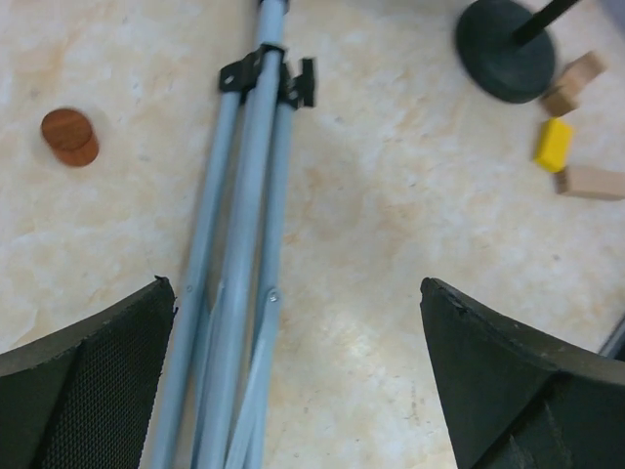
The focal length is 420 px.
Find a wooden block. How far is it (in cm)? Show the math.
Location: (585, 181)
Edge pixels: (590, 199), (595, 167)
Span in the image = sqrt((595 - 590)**2 + (199 - 167)**2) = 32 px
Real span ~ 3.2 cm
Depth = focal length * real span / span in the image = 420 * 3.2 / 32 = 42.0 cm
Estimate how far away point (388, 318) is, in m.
0.324
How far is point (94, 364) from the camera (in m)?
0.089
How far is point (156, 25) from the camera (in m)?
0.322
